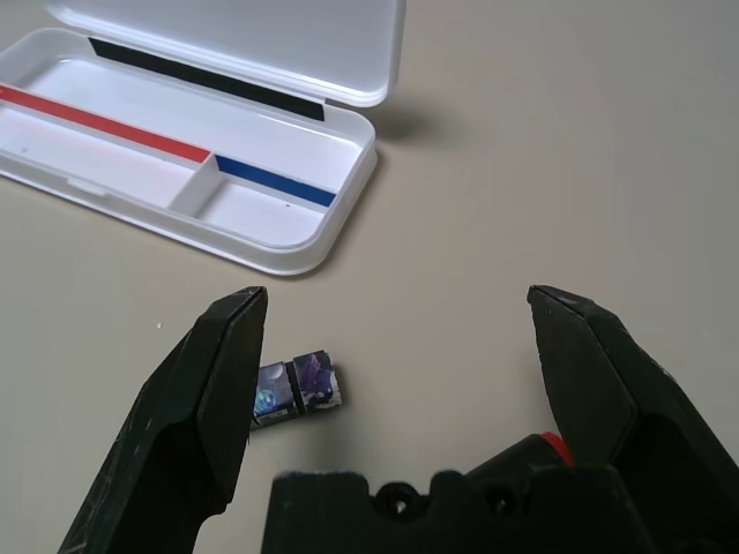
Question: What's the depth of the spot at <395, 170> in this frame? A rough figure will do.
Answer: Approximately 21cm.

Question: What's the depth of the spot at <591, 525> in this frame? A rough figure will do.
Answer: Approximately 5cm.

Question: What's the depth of the spot at <241, 446> in this frame? A rough figure will do.
Answer: Approximately 10cm.

Question: What's the depth of the spot at <211, 487> in this frame? A rough figure will do.
Answer: Approximately 8cm.

Question: What's the depth of the spot at <155, 309> in this frame? A rough figure will do.
Answer: Approximately 17cm.

Question: What's the depth of the spot at <729, 336> in this frame? A rough figure will do.
Answer: Approximately 16cm.

Question: the camera and the spot at <395, 143> less than 44cm apart? Reply YES or NO.
Answer: YES.

Question: how far away is the spot at <729, 336> from the spot at <211, 487>
A rough figure will do.
Answer: Approximately 18cm.

